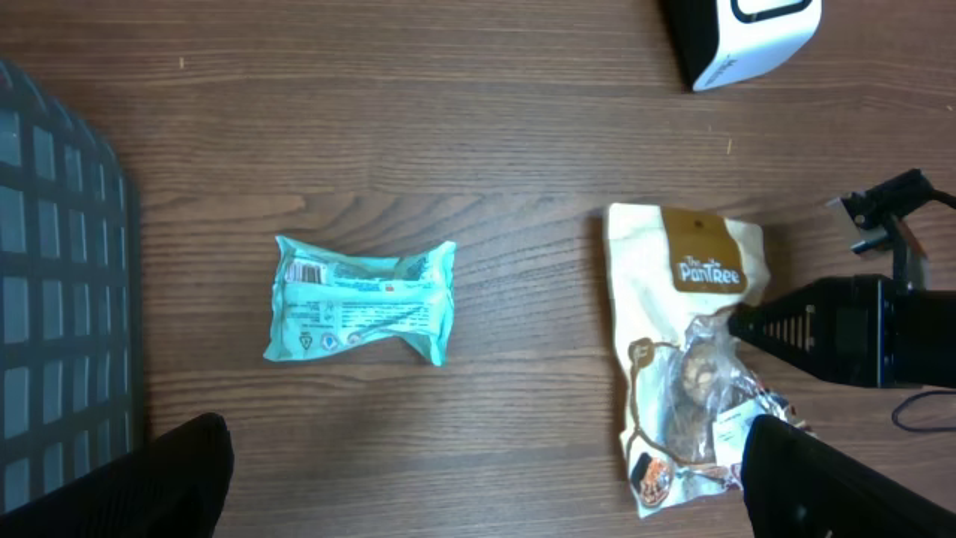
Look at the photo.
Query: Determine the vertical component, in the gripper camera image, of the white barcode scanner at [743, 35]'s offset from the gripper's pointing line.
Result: up: 2.8 in
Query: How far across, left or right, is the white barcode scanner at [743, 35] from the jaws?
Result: right: 7.5 in
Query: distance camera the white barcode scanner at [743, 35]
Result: 13.7 in
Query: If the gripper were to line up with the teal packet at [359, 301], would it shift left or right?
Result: left
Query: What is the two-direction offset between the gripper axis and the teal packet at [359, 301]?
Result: left: 3.1 in and down: 3.4 in
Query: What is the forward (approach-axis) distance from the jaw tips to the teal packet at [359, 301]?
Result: 8.2 in
